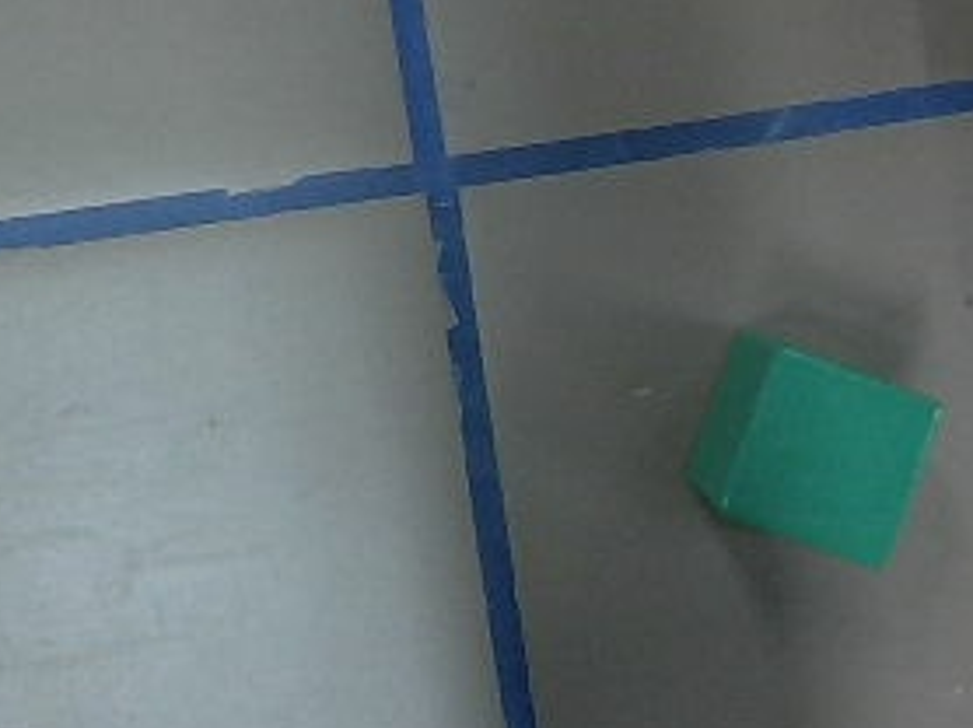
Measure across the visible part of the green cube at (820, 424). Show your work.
Real size ≈ 4.8 cm
Edge pixels: (784, 532), (841, 366)
Size in pixels = √((841 - 784)² + (532 - 366)²) = 176 px
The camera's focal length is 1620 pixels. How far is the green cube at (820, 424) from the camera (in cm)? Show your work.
Depth = focal length · real size / size in pixels = 1620 · 4.8 / 176 = 44.2 cm
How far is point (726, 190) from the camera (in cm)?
49.1
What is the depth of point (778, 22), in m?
0.490
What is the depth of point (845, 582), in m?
0.495
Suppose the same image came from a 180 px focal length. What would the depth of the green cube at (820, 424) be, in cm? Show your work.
Depth = focal length · real size / size in pixels = 180 · 4.8 / 176 = 4.9 cm
